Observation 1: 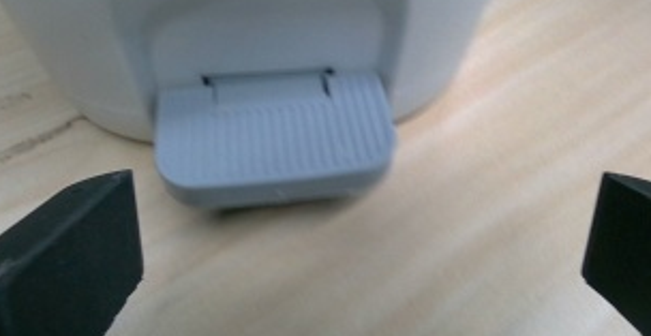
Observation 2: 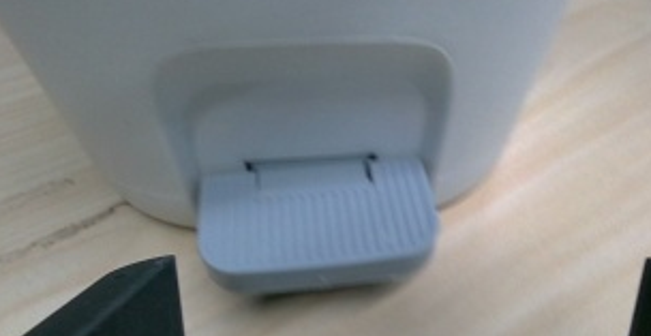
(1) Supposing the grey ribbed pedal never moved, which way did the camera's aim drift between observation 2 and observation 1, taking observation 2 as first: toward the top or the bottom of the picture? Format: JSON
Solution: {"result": "the bottom"}
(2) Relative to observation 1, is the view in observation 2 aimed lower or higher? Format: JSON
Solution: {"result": "higher"}
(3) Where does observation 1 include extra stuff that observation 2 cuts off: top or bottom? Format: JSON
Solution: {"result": "bottom"}
